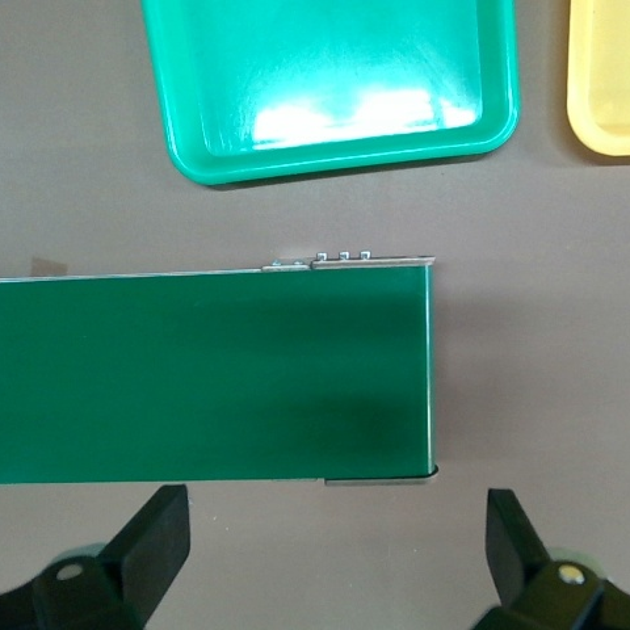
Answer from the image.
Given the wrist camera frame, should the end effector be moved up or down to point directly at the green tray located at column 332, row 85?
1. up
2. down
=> 1. up
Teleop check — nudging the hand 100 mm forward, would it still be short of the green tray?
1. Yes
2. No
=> 1. Yes
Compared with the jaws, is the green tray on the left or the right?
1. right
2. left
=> 2. left
